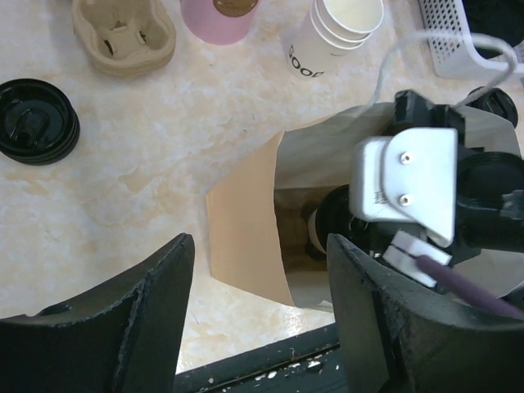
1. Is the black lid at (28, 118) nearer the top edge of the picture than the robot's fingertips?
yes
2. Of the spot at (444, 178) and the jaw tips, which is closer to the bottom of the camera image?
the jaw tips
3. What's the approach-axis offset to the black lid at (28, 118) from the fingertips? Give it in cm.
roughly 23.8 centimeters
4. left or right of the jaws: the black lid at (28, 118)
left
